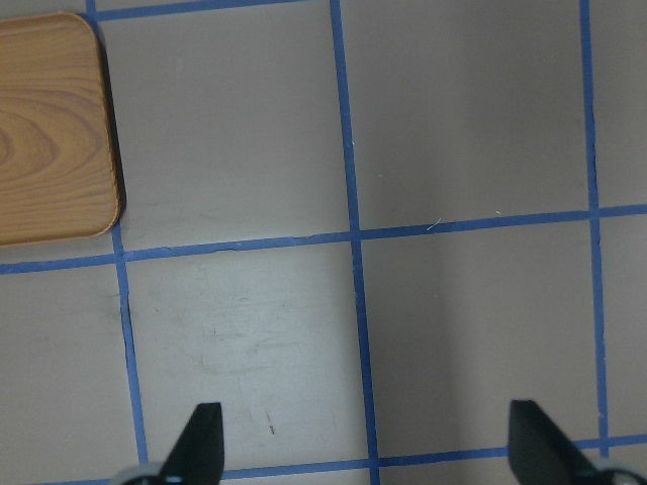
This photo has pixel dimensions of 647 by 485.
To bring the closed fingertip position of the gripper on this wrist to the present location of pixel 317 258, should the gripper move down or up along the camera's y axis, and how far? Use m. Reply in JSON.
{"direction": "up", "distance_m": 0.043}

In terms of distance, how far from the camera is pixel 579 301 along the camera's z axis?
0.480 metres

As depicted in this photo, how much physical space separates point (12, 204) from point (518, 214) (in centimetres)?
51.3

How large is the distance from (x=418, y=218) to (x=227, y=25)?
0.270 metres

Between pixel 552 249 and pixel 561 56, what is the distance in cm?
19.2

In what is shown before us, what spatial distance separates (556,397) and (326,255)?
28.2 cm

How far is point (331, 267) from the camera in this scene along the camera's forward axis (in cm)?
48.0

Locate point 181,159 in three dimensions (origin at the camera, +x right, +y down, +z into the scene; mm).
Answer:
(-146, -86, 473)

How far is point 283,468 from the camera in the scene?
1.623 ft

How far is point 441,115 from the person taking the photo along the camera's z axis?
46.8cm

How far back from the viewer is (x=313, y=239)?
18.80 inches

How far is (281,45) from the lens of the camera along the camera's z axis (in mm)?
465

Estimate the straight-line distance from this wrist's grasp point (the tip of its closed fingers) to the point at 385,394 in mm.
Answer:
346

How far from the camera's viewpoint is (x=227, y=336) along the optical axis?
0.486 meters

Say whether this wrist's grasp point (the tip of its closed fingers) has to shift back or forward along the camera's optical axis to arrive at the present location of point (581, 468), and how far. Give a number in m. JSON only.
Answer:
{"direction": "back", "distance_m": 0.051}

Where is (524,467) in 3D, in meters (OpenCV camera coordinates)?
(0.057, 0.064, 0.134)

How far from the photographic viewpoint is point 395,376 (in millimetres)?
487

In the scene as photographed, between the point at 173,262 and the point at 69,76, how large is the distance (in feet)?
0.693

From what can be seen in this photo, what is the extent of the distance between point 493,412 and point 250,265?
0.296 m

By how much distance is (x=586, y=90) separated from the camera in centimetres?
46.5

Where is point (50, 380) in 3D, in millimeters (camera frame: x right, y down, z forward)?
(-289, 143, 490)

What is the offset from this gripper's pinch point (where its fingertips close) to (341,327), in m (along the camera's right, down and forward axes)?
(0.003, 0.029, 0.324)
